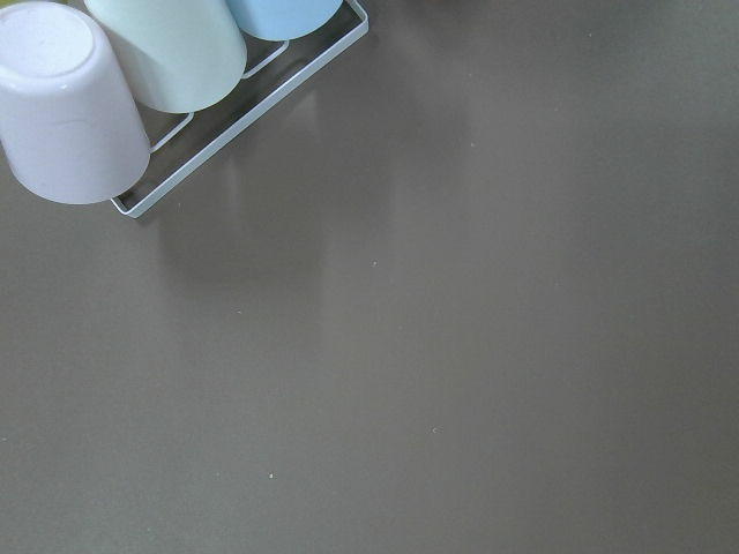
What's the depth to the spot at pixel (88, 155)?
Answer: The spot at pixel (88, 155) sits 28.1 cm from the camera.
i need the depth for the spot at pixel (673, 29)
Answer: Looking through the camera, the spot at pixel (673, 29) is about 38.6 cm away.
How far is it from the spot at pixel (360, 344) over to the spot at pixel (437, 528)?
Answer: The spot at pixel (437, 528) lies at a distance from the spot at pixel (360, 344) of about 13.6 cm.
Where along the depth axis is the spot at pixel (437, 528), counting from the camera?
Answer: The spot at pixel (437, 528) appears at a camera distance of 36.8 cm.
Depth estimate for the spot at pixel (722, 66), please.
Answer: The depth at the spot at pixel (722, 66) is 38.2 cm.
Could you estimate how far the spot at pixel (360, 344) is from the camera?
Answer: Seen from the camera, the spot at pixel (360, 344) lies at a depth of 38.0 cm.
